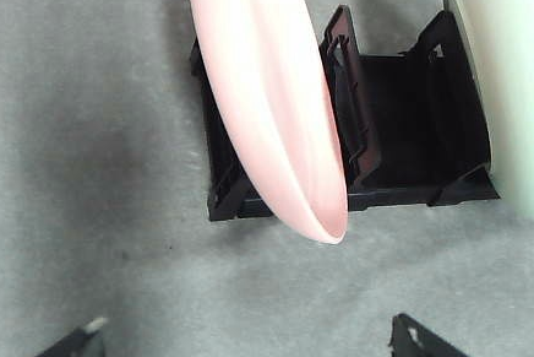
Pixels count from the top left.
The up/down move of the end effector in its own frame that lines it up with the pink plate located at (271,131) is 18mm up.
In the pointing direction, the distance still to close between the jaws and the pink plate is 115mm.
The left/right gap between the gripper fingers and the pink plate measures 8mm right.
